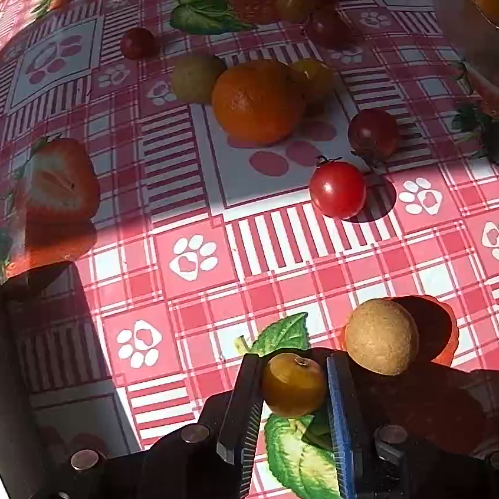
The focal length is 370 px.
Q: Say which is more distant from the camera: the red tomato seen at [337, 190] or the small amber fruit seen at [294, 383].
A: red tomato
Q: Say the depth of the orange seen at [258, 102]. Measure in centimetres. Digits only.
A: 12.8
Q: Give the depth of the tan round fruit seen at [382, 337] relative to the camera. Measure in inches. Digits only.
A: 4.5
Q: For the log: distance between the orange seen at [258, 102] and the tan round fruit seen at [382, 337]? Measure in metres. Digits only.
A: 0.097
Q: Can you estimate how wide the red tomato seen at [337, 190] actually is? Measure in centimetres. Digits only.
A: 2.3
